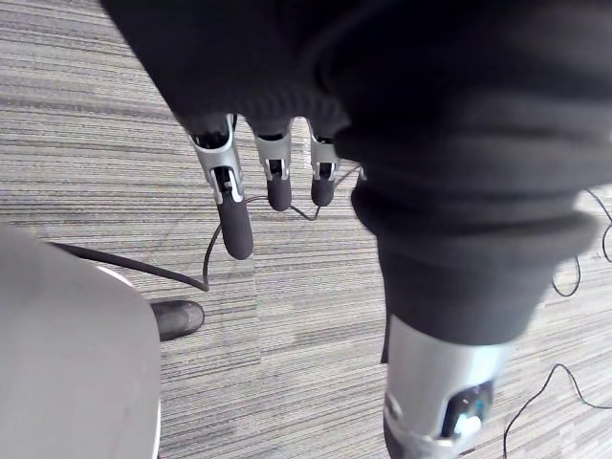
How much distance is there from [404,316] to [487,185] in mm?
36

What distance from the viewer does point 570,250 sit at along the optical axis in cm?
6.1

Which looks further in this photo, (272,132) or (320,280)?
(320,280)

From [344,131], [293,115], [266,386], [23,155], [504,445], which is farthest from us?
[504,445]

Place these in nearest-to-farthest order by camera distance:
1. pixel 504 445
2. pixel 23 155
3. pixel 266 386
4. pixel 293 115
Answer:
1. pixel 293 115
2. pixel 23 155
3. pixel 266 386
4. pixel 504 445

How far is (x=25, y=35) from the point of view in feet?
1.492

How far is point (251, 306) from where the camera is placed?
59.6 centimetres

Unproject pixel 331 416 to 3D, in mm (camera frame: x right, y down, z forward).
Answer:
(40, 409, 667)

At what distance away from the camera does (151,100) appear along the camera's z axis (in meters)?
0.524

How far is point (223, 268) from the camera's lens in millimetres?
576

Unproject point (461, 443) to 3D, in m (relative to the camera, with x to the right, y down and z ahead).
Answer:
(0.041, 0.057, 0.080)

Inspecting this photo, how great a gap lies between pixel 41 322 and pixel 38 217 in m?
0.462

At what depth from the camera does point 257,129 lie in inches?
4.97

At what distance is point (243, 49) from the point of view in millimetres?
69

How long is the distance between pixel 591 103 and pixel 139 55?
0.318ft

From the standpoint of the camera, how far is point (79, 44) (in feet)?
1.597

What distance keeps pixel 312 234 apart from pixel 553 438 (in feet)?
4.232

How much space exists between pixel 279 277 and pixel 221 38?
572mm

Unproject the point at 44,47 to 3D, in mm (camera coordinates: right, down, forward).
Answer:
(-442, -314, 467)

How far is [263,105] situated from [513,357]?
1.173 meters

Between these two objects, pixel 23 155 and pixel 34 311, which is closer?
pixel 34 311

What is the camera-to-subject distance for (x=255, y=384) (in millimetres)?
596

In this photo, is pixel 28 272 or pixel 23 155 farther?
pixel 23 155
